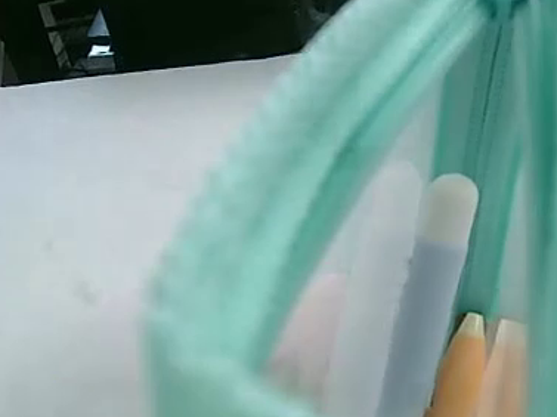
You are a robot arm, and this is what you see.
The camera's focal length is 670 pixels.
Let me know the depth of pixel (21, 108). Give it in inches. 17.8 inches
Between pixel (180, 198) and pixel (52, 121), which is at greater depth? pixel (52, 121)
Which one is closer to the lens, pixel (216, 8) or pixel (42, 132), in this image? pixel (42, 132)
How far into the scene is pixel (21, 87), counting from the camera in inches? 18.5 inches
